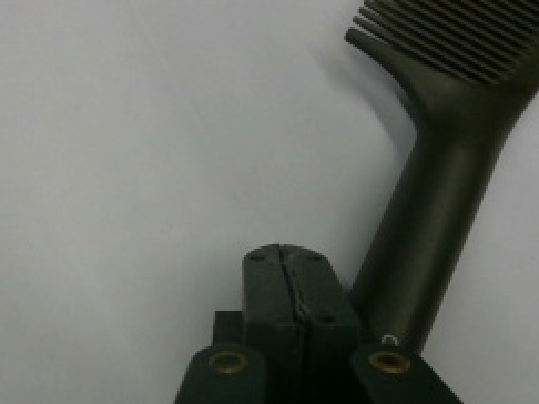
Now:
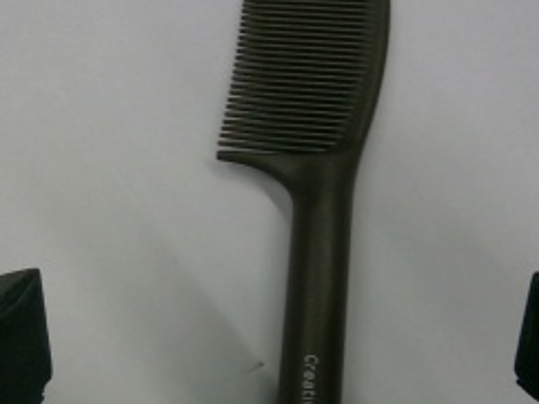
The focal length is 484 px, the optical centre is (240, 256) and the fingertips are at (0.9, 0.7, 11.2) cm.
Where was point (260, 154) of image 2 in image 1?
[401, 55]
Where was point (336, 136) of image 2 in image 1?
[500, 75]
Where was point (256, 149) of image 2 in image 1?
[397, 48]
